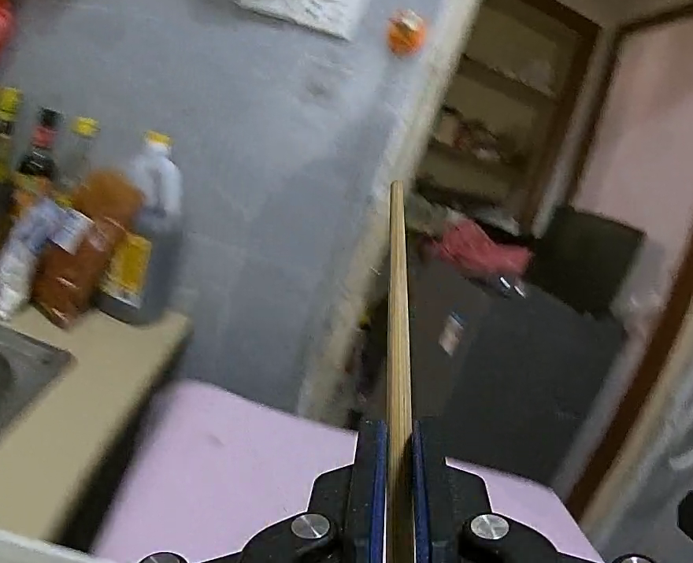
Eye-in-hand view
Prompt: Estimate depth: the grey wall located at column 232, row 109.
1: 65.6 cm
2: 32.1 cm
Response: 1: 65.6 cm

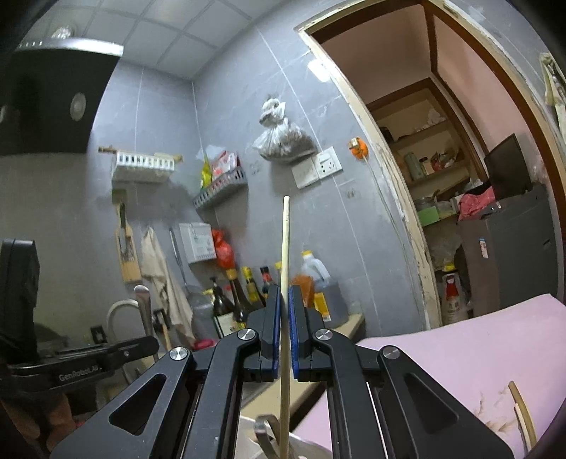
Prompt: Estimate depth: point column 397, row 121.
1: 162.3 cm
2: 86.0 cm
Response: 1: 162.3 cm

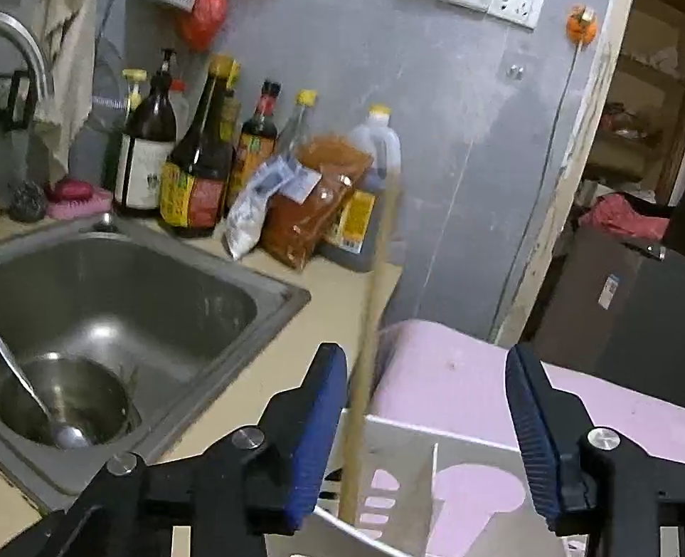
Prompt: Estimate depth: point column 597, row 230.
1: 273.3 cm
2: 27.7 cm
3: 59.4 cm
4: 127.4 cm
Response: 4: 127.4 cm

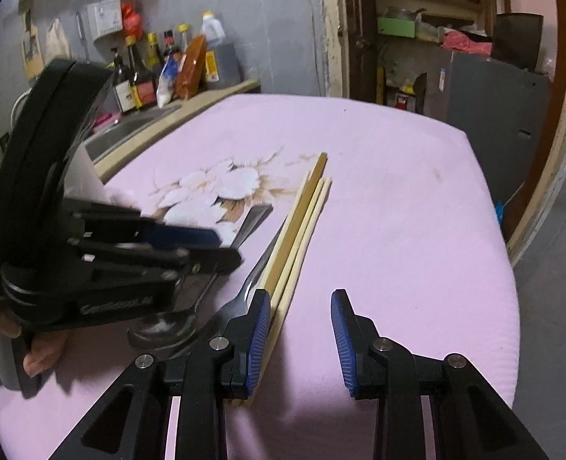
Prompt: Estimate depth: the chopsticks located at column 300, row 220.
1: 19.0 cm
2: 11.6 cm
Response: 1: 19.0 cm

